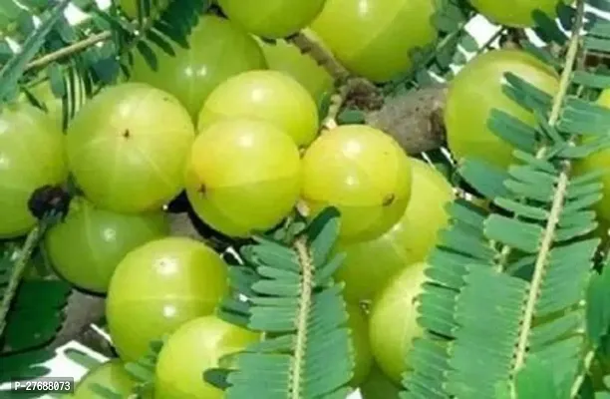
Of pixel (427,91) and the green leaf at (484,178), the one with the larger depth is pixel (427,91).
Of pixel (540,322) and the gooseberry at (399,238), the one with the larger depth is the gooseberry at (399,238).
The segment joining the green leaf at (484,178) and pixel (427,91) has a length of 78mm.
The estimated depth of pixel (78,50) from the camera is 533mm.
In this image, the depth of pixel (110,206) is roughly 520mm.
